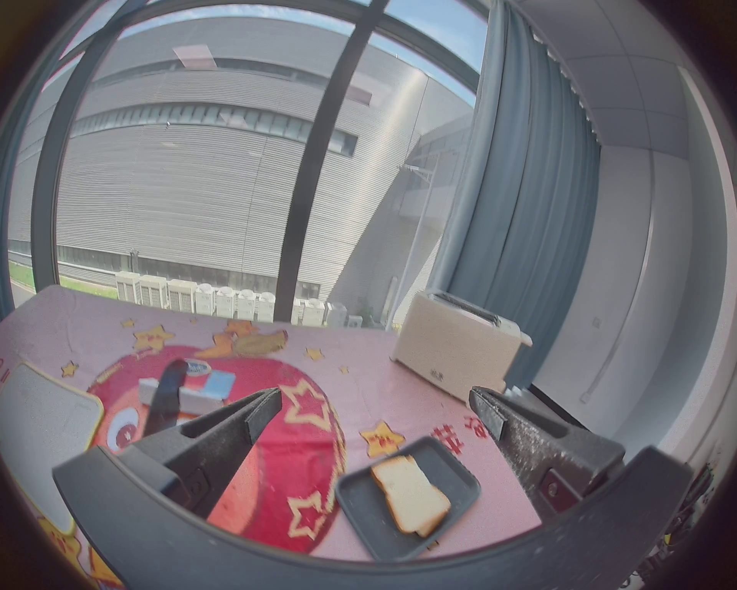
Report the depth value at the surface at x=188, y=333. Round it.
29 centimetres

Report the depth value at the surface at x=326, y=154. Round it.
62 centimetres

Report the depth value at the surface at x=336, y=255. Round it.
77 centimetres

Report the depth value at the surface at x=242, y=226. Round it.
63 centimetres

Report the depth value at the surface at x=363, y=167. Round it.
68 centimetres

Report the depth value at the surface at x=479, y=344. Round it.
32 centimetres

